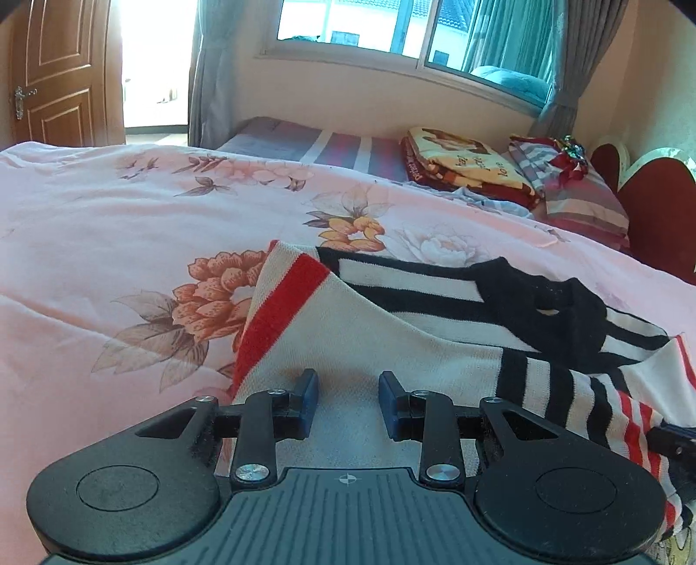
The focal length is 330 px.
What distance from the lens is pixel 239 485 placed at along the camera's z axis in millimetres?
58

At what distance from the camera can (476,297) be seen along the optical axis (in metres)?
0.238

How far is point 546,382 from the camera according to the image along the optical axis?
171 millimetres

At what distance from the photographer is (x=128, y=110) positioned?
8.320ft

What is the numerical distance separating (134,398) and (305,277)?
0.119 metres

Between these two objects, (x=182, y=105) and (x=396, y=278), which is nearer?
(x=396, y=278)

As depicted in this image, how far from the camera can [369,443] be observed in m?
0.141

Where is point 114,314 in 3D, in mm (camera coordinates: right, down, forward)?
(-156, 8, 174)

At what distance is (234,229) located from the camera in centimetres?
25.8

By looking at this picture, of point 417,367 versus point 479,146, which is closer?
point 417,367

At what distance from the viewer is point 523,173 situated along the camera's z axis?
49.12 inches

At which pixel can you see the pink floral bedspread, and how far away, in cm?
(109, 209), 25.4 cm

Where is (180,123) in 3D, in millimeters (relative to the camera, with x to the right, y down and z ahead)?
(-1700, -1786, 2579)

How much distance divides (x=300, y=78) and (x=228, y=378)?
5.737 feet

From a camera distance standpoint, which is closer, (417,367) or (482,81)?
(417,367)

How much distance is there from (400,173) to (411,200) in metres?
0.962

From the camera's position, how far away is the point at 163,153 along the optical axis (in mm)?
341

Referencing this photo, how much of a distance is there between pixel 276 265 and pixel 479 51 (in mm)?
3036
